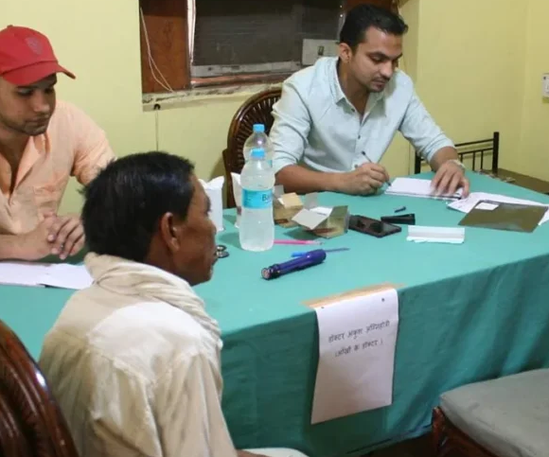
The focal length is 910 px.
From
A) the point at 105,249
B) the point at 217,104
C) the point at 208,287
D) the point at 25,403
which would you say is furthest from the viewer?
the point at 217,104

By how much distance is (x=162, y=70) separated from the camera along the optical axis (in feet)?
10.6

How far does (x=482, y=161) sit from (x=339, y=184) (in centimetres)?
147

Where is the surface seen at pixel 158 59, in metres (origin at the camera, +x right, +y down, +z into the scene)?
(-0.40, -0.59, 3.21)

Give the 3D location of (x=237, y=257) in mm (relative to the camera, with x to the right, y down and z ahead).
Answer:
(-86, 68, 2112)

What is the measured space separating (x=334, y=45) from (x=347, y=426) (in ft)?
6.58

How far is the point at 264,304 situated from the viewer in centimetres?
183

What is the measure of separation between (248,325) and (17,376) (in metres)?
0.65

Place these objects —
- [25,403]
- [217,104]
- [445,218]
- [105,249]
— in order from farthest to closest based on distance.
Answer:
[217,104]
[445,218]
[105,249]
[25,403]

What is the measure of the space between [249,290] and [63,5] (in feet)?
4.49

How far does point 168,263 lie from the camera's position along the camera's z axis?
1364 mm

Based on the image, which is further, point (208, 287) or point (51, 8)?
point (51, 8)

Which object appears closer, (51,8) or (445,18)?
(51,8)

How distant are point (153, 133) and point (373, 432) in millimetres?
1507

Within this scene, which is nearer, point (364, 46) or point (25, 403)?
point (25, 403)

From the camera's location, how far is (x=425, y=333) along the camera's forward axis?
198 cm

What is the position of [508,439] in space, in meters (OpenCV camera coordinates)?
(0.46, 0.42, 1.75)

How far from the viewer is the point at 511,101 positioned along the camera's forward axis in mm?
3869

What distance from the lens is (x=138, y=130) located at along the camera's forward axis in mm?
3074

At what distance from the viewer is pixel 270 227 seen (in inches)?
86.1

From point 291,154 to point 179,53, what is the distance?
69 cm

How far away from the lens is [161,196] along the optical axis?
1.34 meters

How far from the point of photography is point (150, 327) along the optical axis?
3.99 ft
